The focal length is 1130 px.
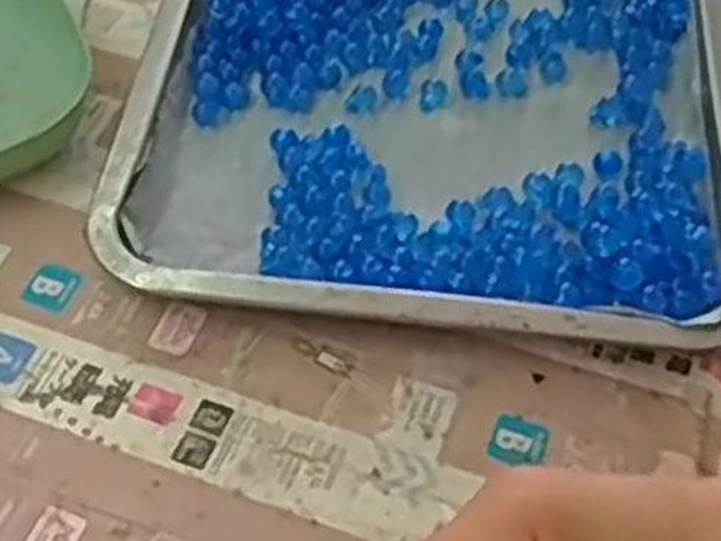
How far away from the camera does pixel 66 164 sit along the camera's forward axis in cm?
48.7

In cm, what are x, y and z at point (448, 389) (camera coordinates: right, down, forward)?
(3.3, 4.5, 42.4)

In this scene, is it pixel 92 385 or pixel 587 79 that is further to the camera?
pixel 587 79

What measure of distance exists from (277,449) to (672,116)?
9.36 inches

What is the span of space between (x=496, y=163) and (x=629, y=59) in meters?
0.092

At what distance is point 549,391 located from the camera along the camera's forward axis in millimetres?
424

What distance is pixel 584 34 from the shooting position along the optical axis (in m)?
0.550

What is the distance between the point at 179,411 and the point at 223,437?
0.020m

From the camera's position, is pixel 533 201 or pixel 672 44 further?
pixel 672 44

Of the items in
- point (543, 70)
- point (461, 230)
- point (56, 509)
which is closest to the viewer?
point (56, 509)

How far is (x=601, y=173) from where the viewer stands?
0.486 meters

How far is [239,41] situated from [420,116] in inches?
3.61

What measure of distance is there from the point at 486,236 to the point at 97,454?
0.572ft

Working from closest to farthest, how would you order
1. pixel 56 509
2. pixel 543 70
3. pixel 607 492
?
pixel 607 492 < pixel 56 509 < pixel 543 70

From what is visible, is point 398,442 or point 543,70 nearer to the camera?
point 398,442

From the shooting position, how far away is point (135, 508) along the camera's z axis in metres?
0.387

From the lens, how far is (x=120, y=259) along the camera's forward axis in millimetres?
429

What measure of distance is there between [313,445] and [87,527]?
83 millimetres

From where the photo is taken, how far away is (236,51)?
1.706 ft

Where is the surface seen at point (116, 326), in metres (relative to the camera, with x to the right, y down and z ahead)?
(-0.094, 0.022, 0.434)

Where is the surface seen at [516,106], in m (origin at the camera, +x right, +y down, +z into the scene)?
(0.072, -0.075, 0.520)

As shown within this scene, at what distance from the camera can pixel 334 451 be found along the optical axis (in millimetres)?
404

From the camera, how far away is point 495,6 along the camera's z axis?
551 millimetres
